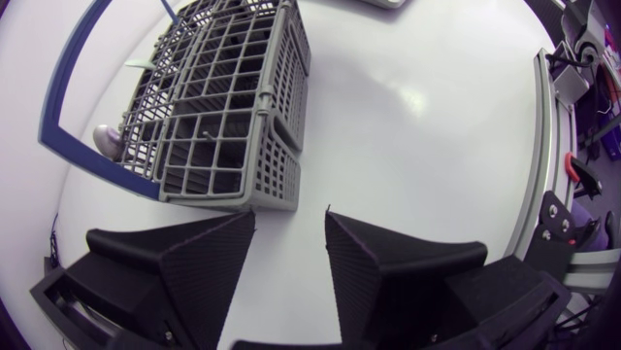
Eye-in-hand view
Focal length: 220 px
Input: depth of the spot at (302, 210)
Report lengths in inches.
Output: ~8.6 inches
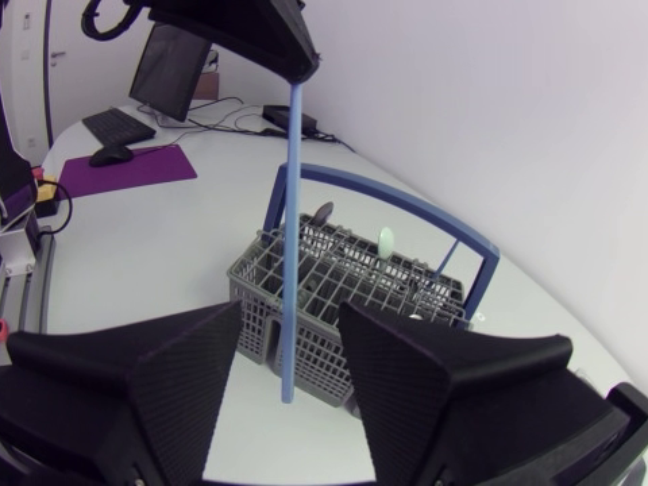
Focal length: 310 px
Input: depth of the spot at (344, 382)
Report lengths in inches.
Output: ~10.6 inches
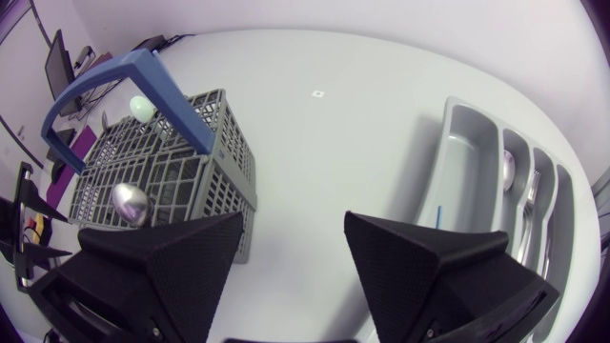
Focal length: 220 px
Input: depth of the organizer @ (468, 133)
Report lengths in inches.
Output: ~9.3 inches
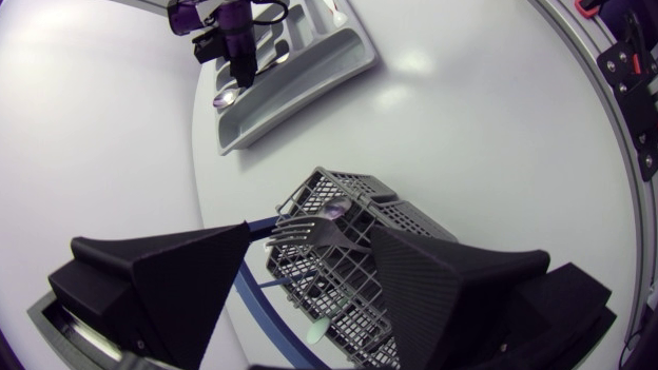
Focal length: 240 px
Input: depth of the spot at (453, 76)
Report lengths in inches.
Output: ~10.1 inches
